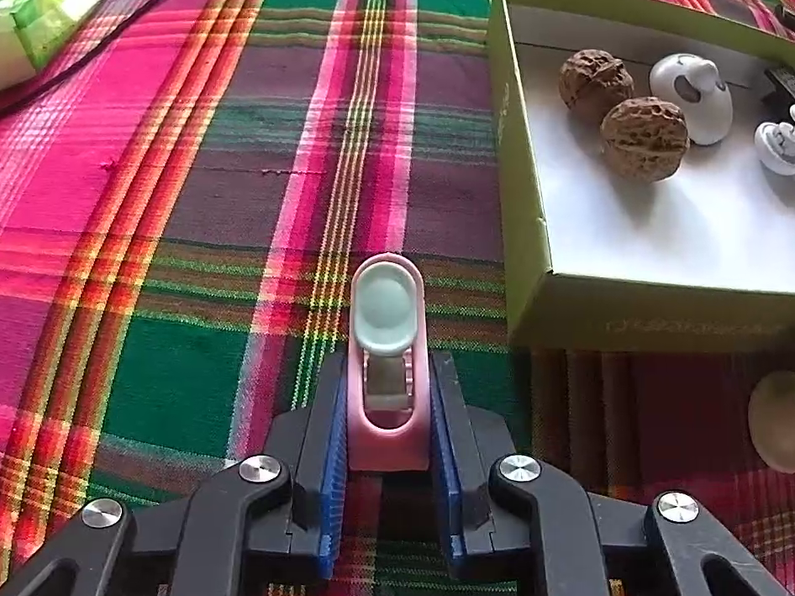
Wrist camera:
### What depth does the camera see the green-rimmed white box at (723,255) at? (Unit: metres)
The camera is 0.150 m from the green-rimmed white box at (723,255).

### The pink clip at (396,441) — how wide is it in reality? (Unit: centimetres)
My estimate is 1.7 cm.

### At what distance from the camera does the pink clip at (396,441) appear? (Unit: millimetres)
Approximately 99 mm.

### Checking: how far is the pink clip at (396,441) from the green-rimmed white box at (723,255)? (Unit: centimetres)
That's roughly 12.9 cm.

